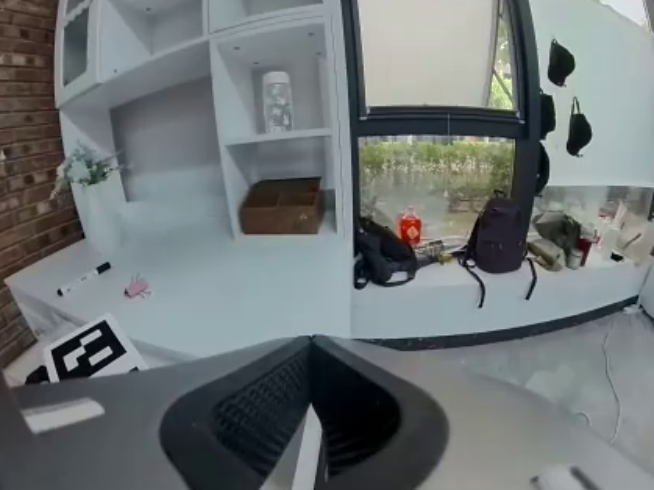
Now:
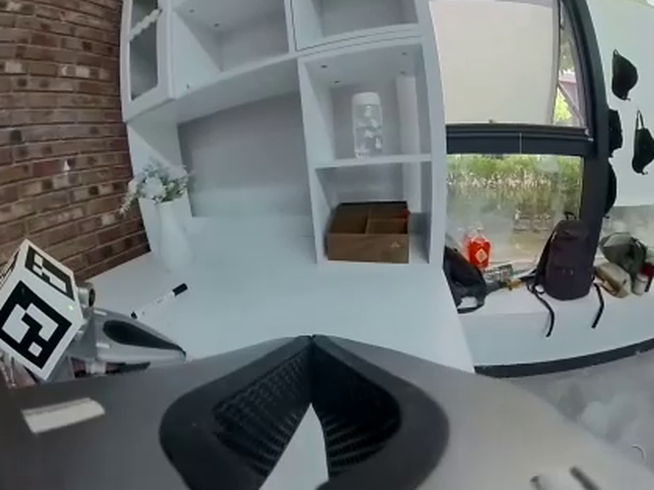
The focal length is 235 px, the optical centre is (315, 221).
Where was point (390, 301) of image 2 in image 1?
[290, 268]
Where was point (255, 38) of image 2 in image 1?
[185, 21]
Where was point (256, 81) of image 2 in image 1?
[178, 64]
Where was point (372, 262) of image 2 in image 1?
[283, 235]
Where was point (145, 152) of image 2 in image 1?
[75, 137]
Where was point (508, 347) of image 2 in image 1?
[440, 318]
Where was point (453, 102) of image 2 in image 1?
[382, 85]
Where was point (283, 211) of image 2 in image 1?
[213, 192]
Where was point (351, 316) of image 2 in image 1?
[250, 281]
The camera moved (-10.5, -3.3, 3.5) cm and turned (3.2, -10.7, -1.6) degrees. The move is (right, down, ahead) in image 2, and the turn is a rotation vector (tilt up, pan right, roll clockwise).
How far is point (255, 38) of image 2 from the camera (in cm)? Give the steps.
In image 1: (185, 21)
Lens distortion: too large to triangulate
Depth ≈ 72.0 cm
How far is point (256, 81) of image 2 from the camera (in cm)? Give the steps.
In image 1: (178, 64)
Lens distortion: too large to triangulate
Depth ≈ 59.1 cm
